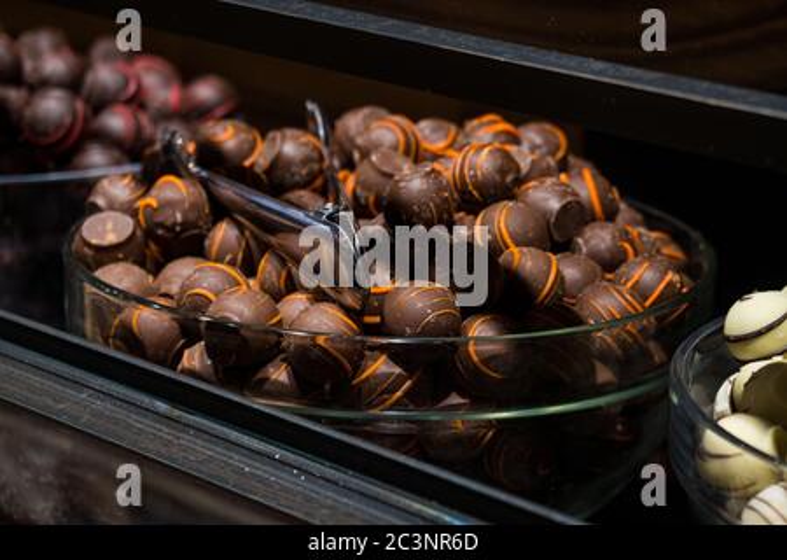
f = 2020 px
What does the chocolate praline seen at (494, 359) measure across, in centimetres? Roughly is fine.
3 centimetres
Can u tell how long the round glass dish seen at (501, 431) is
Report lengths in centimetres. Roughly is fine.
21 centimetres
Looking at the picture, what's the actual width of the dark chocolate truffle seen at (324, 347), in centimetres? Roughly is fine.
3 centimetres
Teleop here, how wide is the chocolate ball with swirl seen at (174, 217) so I can set the jaws, in centimetres? Roughly is fine.
3 centimetres
Does the striped chocolate candy seen at (532, 275) measure less than 6 centimetres from side to side?
yes
Guess how far the round glass dish seen at (501, 431) is from the lens. Report lengths in centimetres. Roughly is fine.
71 centimetres
